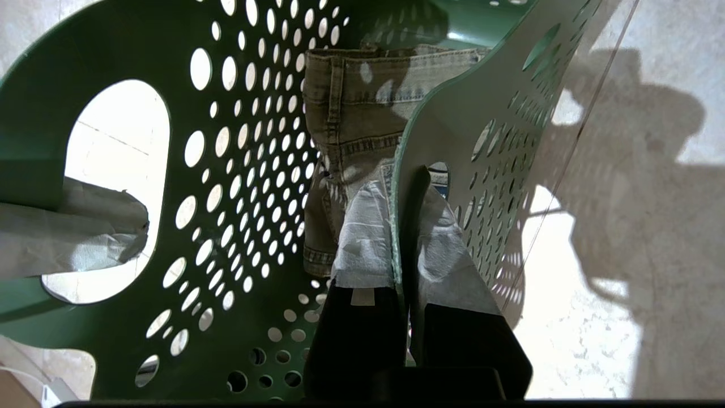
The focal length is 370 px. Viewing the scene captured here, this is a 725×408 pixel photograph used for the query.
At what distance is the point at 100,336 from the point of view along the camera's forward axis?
15.5 cm

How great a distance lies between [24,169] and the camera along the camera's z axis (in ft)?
0.382

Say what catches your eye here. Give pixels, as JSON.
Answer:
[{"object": "basket", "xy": [255, 141]}]

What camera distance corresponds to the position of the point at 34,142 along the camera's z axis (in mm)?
115

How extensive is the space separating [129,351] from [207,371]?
0.060m

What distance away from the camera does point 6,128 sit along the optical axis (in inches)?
4.28

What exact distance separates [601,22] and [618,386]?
36.6 centimetres

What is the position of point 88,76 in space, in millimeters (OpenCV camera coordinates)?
(-97, -46, 126)

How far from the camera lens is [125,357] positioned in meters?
0.168

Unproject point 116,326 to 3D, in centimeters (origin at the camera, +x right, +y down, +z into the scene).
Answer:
(-11.1, 5.5, 16.1)

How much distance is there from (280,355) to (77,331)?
135mm

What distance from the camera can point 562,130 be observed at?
359 mm

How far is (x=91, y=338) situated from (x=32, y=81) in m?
0.104

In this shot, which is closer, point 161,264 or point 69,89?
point 69,89

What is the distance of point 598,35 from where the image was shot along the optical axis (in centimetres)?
33.3

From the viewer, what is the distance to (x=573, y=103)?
1.149ft
